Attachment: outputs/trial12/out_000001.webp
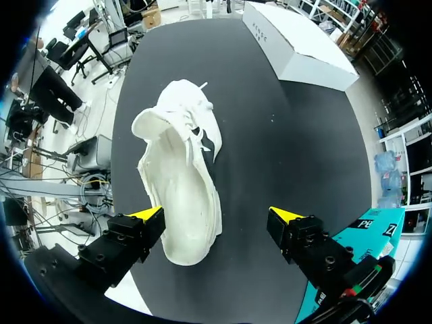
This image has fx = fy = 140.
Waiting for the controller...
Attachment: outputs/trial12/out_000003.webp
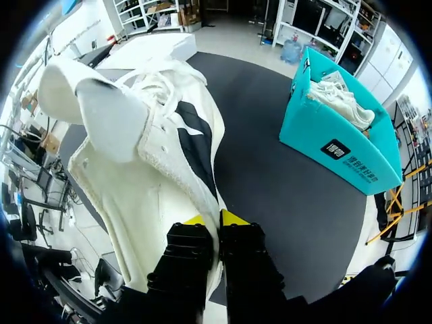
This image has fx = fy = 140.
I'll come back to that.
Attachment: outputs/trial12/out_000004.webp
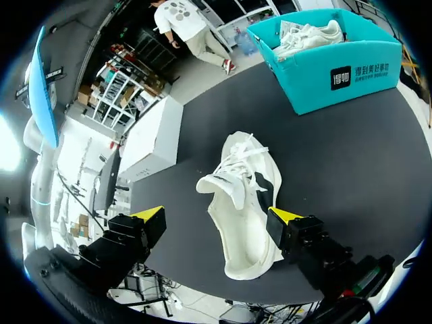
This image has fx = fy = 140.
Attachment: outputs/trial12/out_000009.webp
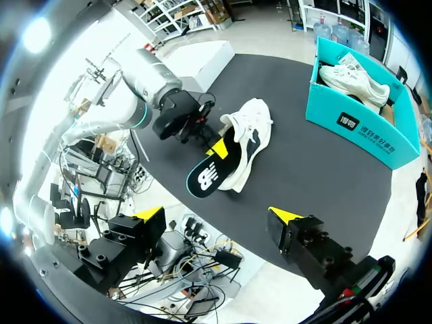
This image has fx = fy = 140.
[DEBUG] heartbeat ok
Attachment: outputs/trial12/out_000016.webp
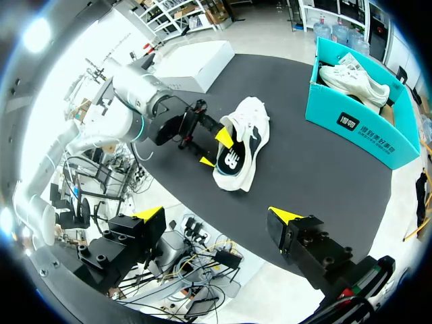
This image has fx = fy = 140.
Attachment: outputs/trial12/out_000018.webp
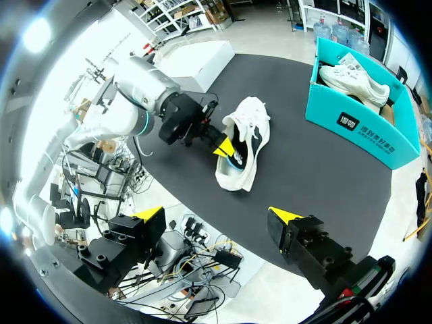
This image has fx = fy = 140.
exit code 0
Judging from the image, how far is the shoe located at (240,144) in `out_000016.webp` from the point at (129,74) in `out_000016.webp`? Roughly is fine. Roughly 34 centimeters in a straight line.
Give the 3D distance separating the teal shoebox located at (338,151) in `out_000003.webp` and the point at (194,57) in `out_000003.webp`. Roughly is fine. Just about 58 centimeters.
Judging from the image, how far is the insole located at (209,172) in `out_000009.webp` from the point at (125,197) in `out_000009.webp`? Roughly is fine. 201 centimeters
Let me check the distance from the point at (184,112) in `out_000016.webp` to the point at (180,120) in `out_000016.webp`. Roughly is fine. ~2 centimeters
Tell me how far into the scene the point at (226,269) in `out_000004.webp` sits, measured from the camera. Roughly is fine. 15 centimeters, roughly.
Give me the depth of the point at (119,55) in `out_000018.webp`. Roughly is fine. Depth: 250 centimeters.
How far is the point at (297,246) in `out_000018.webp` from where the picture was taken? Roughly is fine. About 6 centimeters from the camera.
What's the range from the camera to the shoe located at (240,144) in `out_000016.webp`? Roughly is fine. Somewhere near 34 centimeters.
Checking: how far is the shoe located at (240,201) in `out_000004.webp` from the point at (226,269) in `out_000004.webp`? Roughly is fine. Close to 10 centimeters.
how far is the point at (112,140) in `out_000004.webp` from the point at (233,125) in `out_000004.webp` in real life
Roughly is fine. approx 499 centimeters
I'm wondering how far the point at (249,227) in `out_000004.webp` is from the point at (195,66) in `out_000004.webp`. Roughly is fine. About 355 centimeters.
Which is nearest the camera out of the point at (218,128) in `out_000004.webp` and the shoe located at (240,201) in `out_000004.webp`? The shoe located at (240,201) in `out_000004.webp` is closer to the camera.
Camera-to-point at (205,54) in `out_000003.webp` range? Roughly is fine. Roughly 47 centimeters from the viewpoint.
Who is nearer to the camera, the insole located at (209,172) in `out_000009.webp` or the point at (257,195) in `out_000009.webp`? The insole located at (209,172) in `out_000009.webp` sits closer.
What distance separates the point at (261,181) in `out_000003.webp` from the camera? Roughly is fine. 29 centimeters, roughly.
